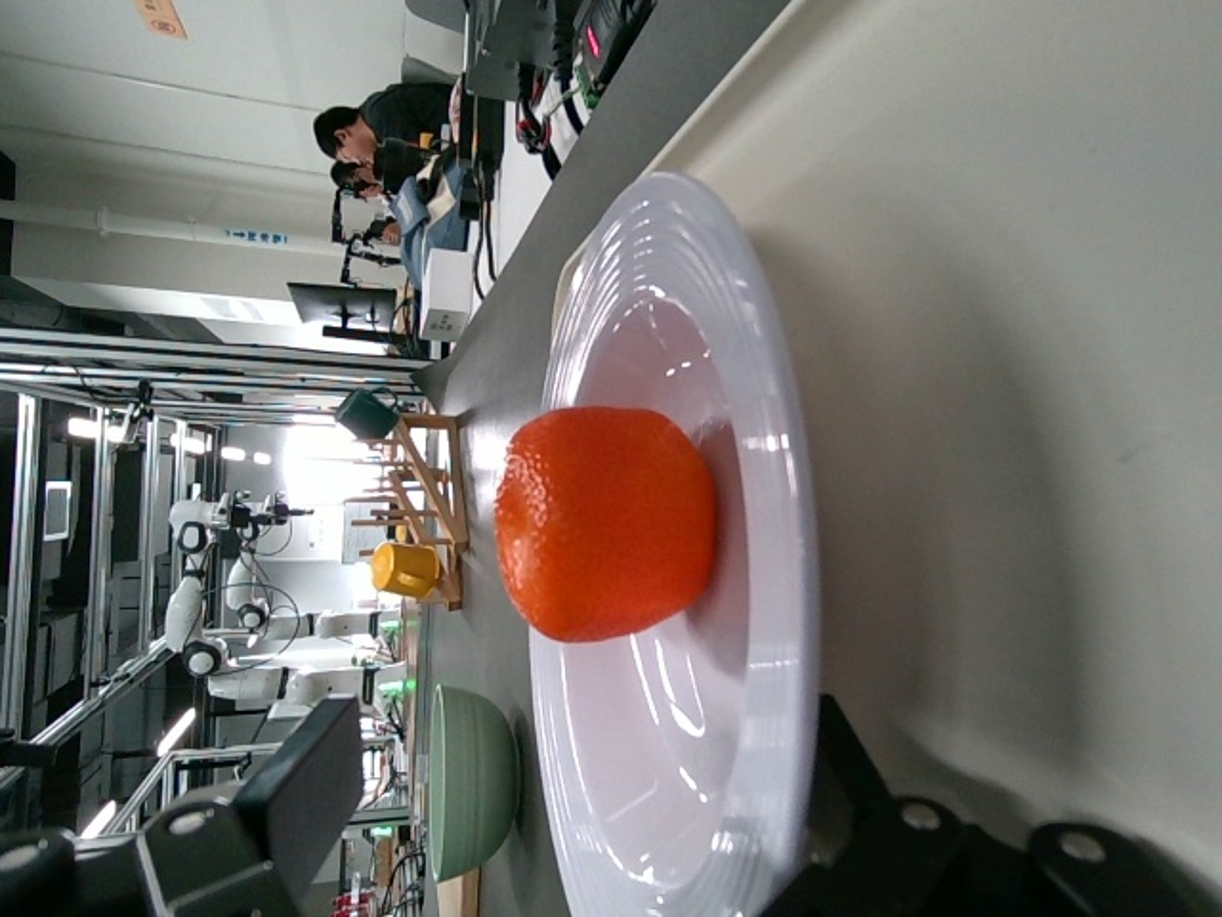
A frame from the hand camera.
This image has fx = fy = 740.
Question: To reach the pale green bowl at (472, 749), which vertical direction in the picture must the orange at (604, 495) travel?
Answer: Down

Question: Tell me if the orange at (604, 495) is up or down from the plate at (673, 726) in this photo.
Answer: Up

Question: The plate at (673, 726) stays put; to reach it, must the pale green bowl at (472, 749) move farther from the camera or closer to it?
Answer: Closer

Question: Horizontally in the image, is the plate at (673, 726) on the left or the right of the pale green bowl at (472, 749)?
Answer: Right

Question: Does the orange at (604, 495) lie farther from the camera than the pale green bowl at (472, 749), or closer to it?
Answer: Closer

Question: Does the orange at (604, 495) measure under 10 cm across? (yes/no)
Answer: Yes

